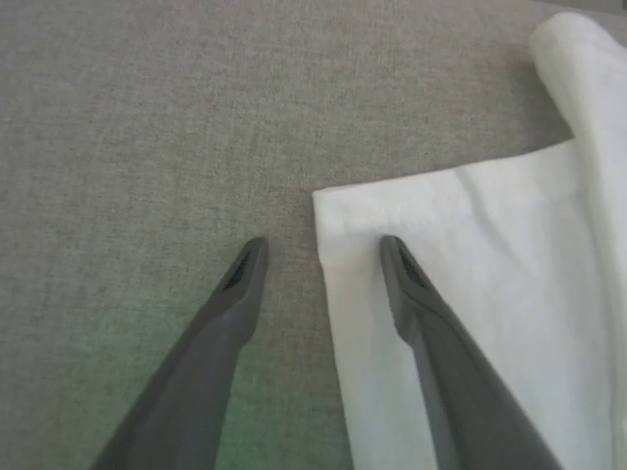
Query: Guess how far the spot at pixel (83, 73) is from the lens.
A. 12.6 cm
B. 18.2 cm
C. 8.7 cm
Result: A
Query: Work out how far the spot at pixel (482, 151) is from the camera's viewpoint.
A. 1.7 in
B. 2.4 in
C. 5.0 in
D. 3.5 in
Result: C
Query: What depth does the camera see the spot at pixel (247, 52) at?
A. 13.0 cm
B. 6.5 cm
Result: A
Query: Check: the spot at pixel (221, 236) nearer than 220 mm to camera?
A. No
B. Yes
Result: B
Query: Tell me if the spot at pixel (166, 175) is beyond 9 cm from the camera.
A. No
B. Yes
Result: B
